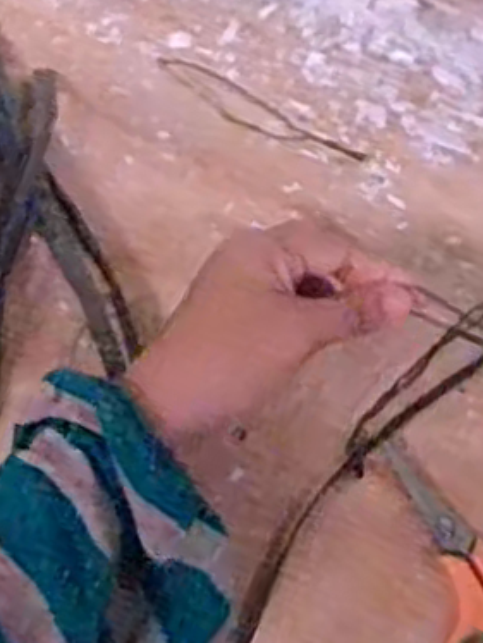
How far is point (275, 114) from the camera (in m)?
0.603
